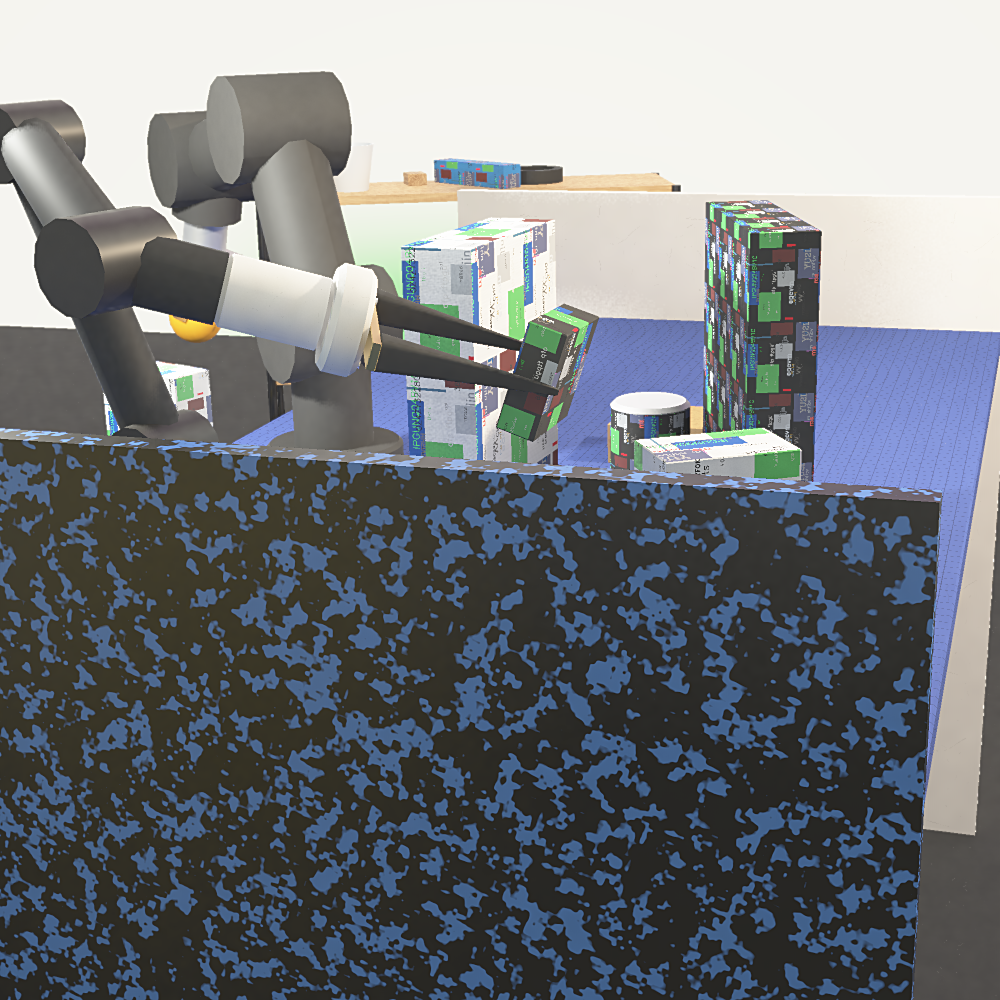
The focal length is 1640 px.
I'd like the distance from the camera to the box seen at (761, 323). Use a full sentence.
The box seen at (761, 323) appears at a camera distance of 130.4 centimeters.
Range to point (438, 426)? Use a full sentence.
Seen from the camera, point (438, 426) lies at a depth of 129.7 centimeters.
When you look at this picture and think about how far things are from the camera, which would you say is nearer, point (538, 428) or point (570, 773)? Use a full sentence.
Between point (538, 428) and point (570, 773), the lens is nearest to point (570, 773).
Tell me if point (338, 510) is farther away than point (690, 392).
no
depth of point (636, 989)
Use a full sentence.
Along the camera's viewing axis, point (636, 989) is 88.0 centimeters out.
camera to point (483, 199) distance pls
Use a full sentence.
The distance from the camera to point (483, 199) comes out to 250.0 centimeters.
